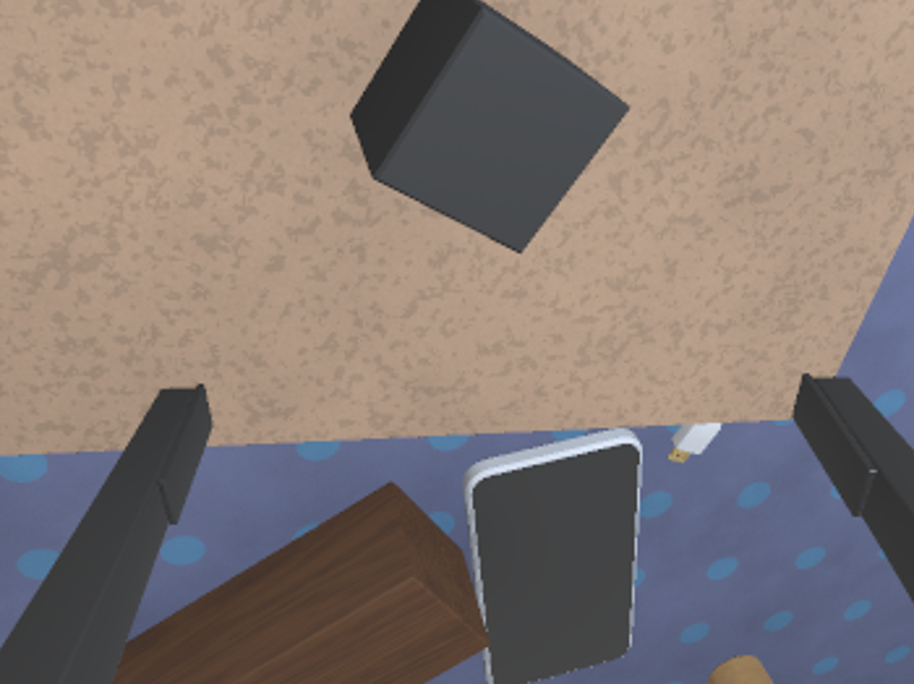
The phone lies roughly 0.213 metres from the fingertips.
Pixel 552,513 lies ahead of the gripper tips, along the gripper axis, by 0.110 metres.
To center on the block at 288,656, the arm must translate left.
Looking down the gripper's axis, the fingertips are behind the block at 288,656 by 0.052 metres.
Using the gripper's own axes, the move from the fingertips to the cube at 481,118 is 0.006 metres left, 0.057 metres up and 0.011 metres back.
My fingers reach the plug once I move 0.094 metres right, 0.124 metres down and 0.124 metres forward.
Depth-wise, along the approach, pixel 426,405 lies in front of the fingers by 0.016 metres.
